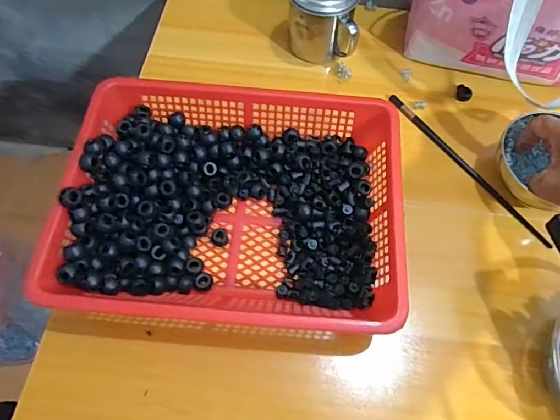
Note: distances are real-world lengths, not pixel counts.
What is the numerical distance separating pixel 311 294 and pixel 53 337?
0.23m

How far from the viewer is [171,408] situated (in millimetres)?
383

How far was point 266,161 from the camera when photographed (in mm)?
443

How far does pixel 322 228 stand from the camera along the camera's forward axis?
0.42 meters

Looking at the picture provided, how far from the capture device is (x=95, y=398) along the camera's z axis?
1.267ft

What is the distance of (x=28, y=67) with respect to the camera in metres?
0.82

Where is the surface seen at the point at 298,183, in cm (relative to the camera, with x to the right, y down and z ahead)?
(2.0, -2.9, 44.2)

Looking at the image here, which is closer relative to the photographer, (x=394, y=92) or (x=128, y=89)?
(x=128, y=89)

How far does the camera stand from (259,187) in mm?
453

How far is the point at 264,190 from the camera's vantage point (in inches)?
17.94

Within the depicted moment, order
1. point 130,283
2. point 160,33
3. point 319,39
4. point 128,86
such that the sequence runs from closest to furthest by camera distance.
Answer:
point 130,283
point 128,86
point 319,39
point 160,33

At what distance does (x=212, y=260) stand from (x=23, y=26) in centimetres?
58.8

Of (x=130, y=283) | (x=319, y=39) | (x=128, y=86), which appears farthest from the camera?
(x=319, y=39)

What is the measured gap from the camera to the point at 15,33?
0.74 m

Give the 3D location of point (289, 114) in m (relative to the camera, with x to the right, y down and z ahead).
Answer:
(0.010, -0.102, 0.442)

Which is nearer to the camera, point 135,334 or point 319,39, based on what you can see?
point 135,334

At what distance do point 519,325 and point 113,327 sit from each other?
0.38 metres

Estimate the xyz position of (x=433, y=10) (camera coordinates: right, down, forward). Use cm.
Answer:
(17.0, -22.3, 45.7)

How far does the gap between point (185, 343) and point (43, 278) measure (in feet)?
0.43

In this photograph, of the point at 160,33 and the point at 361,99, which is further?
the point at 160,33

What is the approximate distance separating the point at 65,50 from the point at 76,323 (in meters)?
0.57

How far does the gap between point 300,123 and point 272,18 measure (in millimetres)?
211

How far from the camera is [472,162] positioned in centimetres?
48.0
